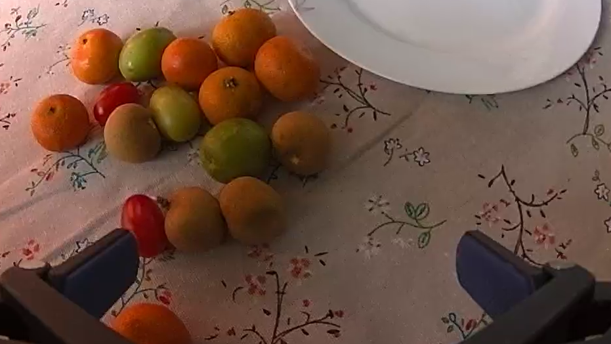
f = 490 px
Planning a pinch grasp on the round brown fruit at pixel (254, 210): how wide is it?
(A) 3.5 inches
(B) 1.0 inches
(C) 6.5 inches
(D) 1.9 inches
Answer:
B
